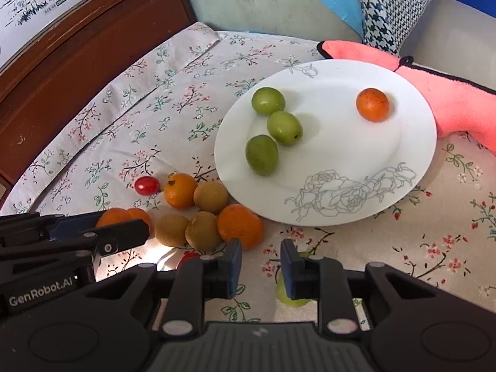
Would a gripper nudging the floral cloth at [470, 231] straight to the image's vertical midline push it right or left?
Left.
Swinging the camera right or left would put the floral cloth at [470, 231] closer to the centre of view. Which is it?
Right.
